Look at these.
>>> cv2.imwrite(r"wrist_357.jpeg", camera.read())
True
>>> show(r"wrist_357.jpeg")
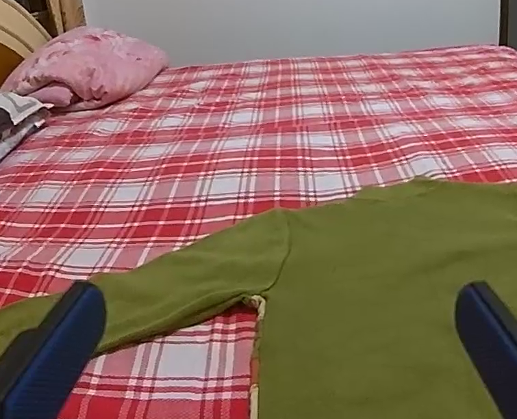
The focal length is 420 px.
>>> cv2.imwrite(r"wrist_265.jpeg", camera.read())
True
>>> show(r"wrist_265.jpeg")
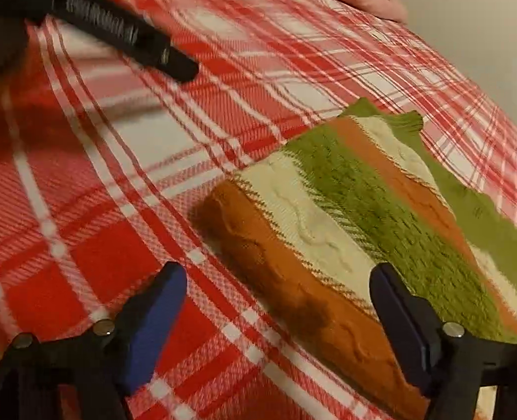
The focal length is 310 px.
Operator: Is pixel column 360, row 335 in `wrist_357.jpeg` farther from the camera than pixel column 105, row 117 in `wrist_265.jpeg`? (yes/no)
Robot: Yes
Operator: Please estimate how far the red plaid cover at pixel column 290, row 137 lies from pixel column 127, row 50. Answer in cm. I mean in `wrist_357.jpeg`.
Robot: 85.7
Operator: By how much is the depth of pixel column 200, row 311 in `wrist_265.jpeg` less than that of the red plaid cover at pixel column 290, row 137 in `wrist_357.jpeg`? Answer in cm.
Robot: 65.7
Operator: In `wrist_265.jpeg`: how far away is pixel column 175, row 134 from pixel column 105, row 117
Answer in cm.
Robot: 5.2
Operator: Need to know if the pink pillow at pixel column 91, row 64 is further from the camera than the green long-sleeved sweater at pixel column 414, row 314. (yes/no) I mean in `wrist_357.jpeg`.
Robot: Yes
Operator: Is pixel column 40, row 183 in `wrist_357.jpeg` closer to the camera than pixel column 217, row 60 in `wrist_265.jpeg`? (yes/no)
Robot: No
